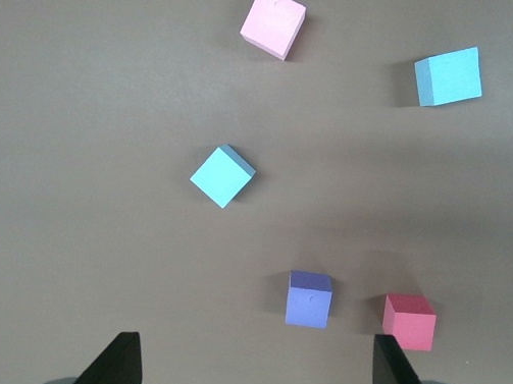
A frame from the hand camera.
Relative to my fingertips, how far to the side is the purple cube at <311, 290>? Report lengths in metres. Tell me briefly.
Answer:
About 0.053 m right, I think.
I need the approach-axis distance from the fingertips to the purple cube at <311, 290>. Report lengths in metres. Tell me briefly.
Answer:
Close to 0.396 m.
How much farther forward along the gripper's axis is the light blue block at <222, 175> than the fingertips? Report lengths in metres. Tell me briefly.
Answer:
0.373 m.
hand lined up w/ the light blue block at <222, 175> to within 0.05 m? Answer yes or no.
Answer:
no
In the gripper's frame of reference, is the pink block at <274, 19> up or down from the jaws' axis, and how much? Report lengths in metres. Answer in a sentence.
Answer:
That's 0.264 m up, gripper frame.
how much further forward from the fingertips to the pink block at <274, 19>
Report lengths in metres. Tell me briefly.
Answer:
0.342 m in the pointing direction.
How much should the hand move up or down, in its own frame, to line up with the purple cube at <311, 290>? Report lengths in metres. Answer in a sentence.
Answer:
You'd move 0.091 m down.
